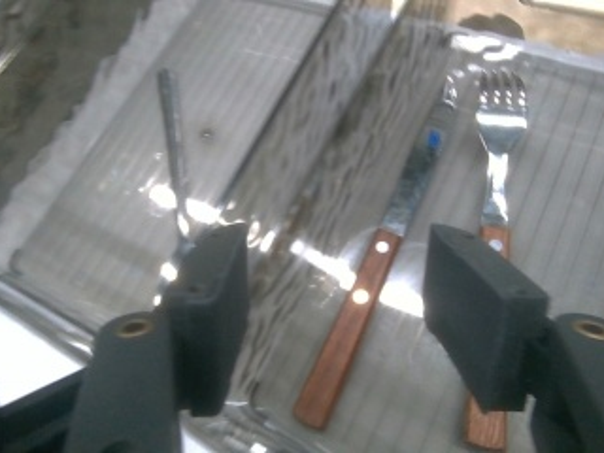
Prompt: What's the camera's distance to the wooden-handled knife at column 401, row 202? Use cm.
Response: 22.0 cm

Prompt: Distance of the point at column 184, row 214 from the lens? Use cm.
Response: 24.3 cm

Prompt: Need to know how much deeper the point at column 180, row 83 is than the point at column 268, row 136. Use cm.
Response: 11.5 cm

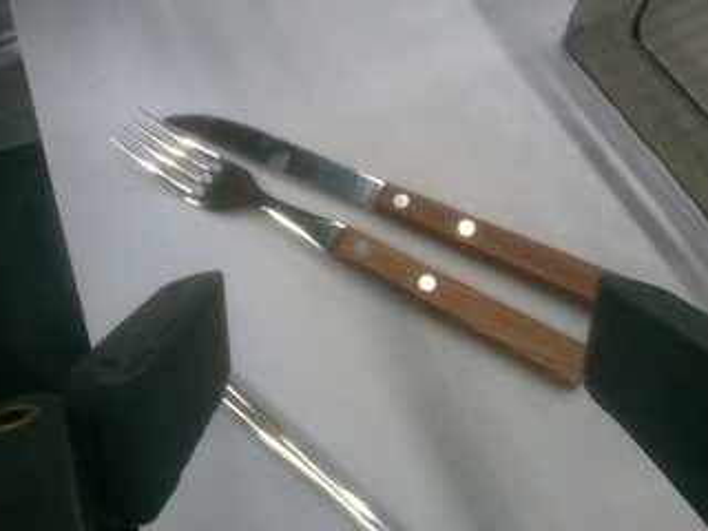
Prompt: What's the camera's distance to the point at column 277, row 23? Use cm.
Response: 23.7 cm

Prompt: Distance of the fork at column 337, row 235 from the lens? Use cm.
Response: 18.7 cm

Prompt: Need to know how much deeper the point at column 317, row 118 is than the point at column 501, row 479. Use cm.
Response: 5.6 cm

